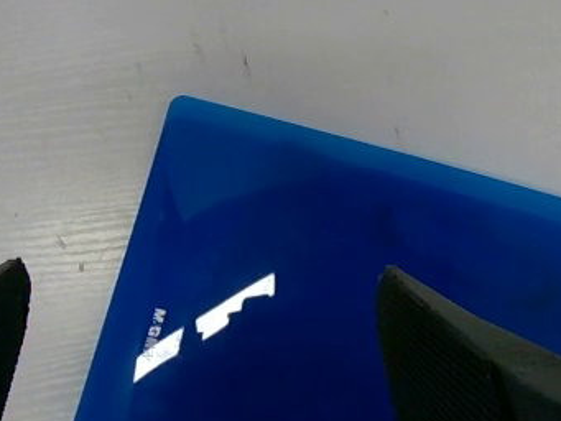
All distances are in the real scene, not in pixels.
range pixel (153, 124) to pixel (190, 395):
134 mm.
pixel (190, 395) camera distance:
303 mm.
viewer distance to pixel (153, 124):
321 mm.
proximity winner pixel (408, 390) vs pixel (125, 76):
Pixel (408, 390).
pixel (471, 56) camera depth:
346 mm.
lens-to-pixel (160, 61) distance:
325 mm.
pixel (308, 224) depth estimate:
322 mm.
